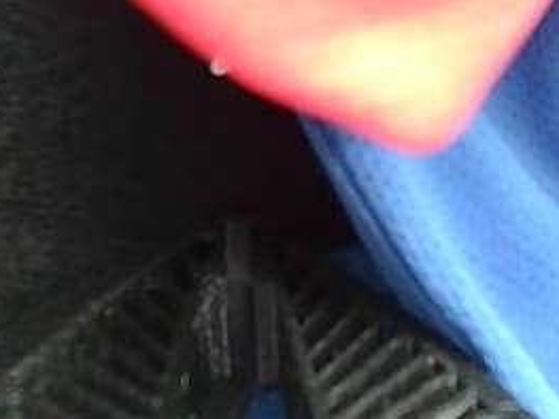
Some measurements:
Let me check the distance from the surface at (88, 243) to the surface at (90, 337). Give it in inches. That's roughly 1.8 inches.
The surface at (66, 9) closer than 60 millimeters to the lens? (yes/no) No.
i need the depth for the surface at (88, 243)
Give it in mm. Its depth is about 149 millimeters.
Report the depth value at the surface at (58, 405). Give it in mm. 97 millimeters, roughly.
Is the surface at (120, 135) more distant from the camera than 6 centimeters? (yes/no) Yes.
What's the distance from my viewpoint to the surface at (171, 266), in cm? I'd estimate 12.0 centimeters.
